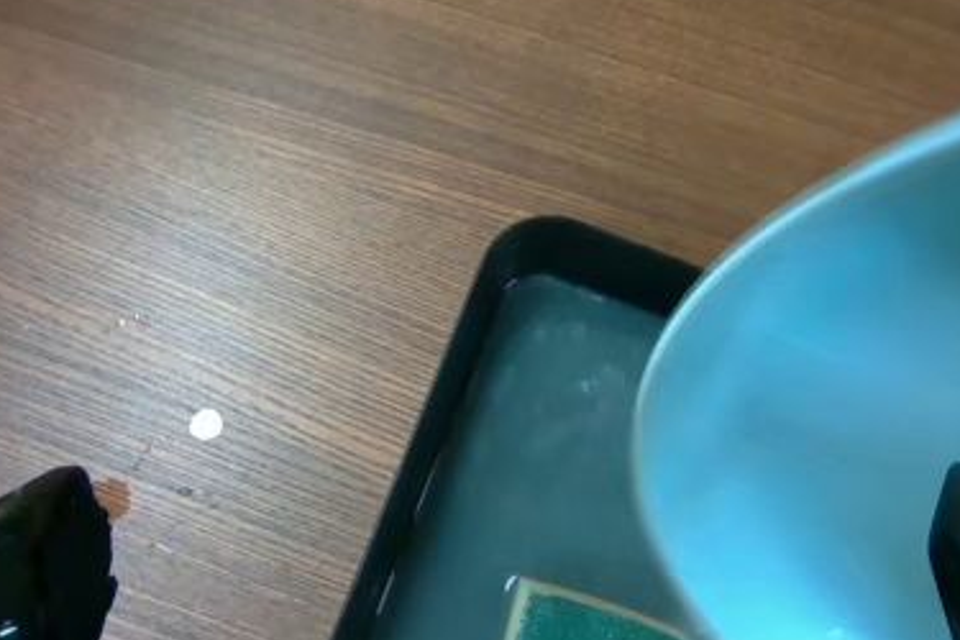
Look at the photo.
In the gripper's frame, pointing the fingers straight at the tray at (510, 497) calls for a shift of 0.003 m left and 0.144 m down.
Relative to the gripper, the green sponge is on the right.
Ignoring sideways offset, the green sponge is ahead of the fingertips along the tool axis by 0.113 m.
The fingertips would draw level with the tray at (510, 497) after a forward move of 0.148 m.
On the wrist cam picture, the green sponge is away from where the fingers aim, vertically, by 0.171 m down.
